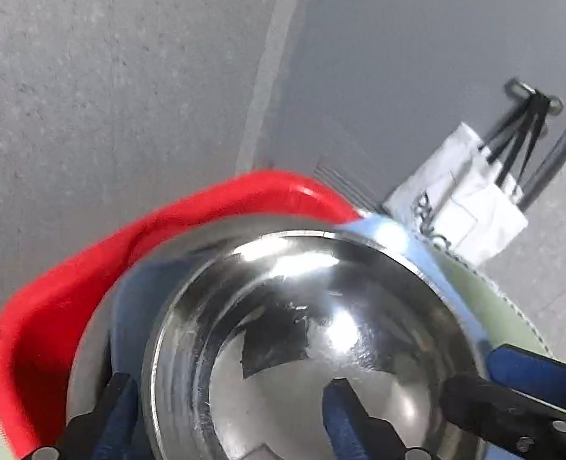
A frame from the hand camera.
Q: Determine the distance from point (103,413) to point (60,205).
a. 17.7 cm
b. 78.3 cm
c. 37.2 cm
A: b
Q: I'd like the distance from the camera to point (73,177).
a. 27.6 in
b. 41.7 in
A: a
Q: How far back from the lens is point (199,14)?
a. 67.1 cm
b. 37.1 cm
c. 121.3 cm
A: a
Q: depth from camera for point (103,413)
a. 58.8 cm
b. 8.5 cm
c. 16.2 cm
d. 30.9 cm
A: b
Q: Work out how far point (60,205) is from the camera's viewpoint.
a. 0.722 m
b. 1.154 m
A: a
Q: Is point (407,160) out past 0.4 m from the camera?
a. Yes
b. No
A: a
